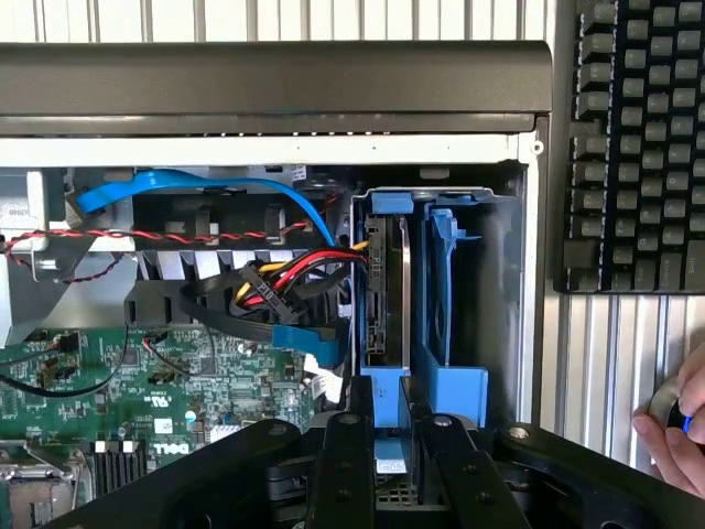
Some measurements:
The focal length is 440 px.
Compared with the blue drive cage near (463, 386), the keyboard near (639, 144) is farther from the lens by 112 mm.
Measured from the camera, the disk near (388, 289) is 186 mm away.
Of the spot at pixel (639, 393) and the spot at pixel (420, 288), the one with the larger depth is the spot at pixel (639, 393).
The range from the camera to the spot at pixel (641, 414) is 351 mm.
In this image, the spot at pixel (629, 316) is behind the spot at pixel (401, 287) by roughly 159 mm.
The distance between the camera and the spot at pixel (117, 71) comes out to 159 mm.
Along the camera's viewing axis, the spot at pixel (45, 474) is 326 mm out.
